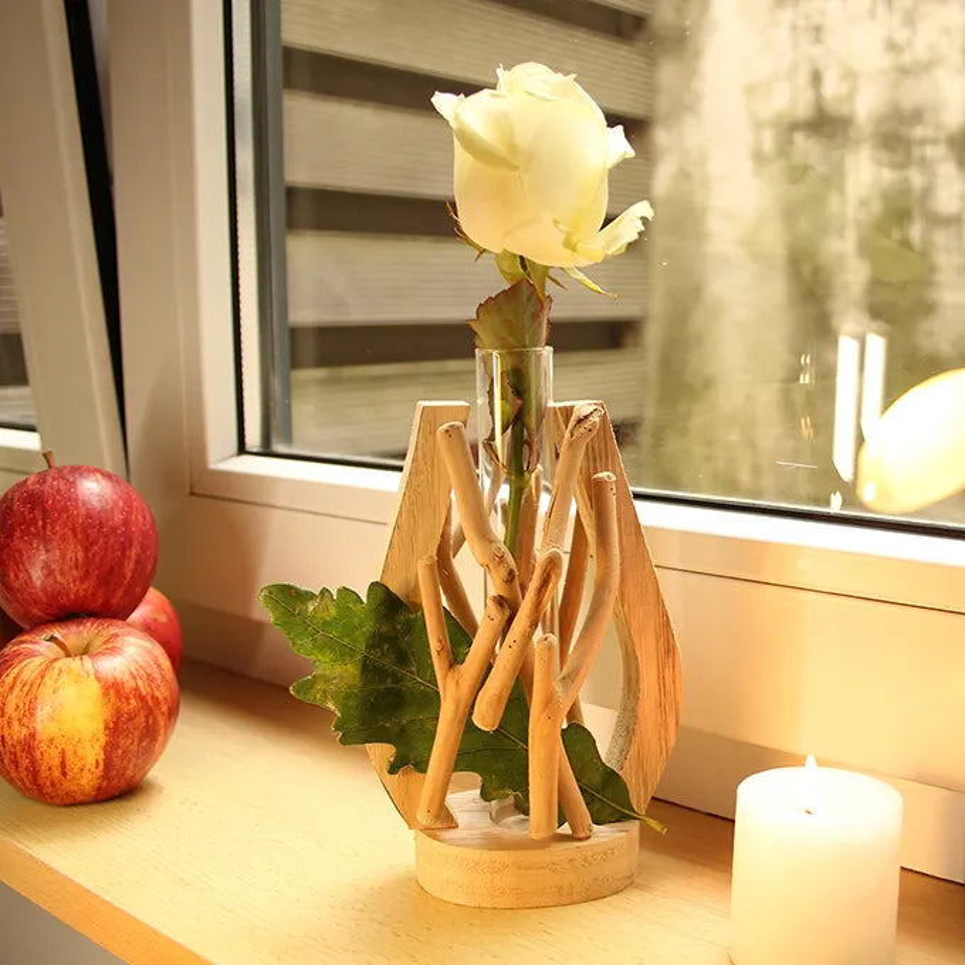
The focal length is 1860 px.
the white pillar candle camera depth (cm): 67
the green leaf @ (407, 691) vs the red apple @ (159, 623) closest: green leaf
the spot at pixel (559, 179) camera range (cm): 69
camera depth of the wooden vase holder (cm): 76
the wooden triangular panel @ (409, 551) depth from viewpoint (cm): 76
the driftwood stick @ (457, 710) depth from viewpoint (cm): 73
depth of the spot at pixel (680, 210) (cm): 85
